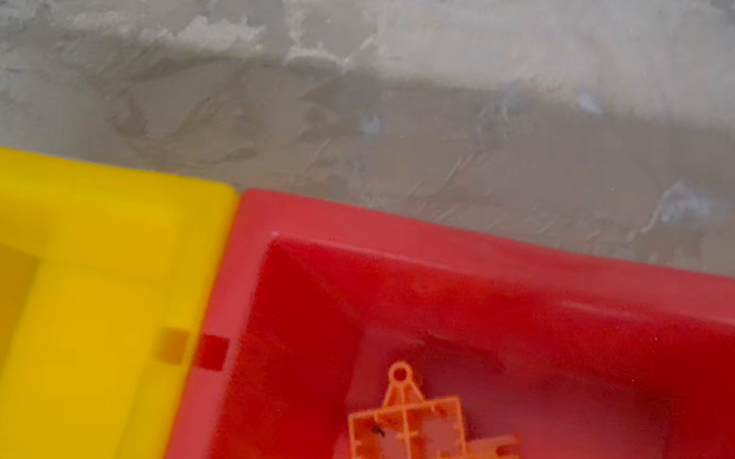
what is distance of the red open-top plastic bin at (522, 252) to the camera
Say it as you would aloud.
five inches

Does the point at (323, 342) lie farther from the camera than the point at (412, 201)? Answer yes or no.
no

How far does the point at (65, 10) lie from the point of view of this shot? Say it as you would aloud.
eleven inches

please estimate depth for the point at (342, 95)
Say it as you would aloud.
ten inches

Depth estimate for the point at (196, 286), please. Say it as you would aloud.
five inches

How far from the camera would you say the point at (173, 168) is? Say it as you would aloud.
ten inches

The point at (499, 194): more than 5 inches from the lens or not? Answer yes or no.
yes

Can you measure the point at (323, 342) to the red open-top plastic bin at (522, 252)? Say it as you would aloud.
three inches

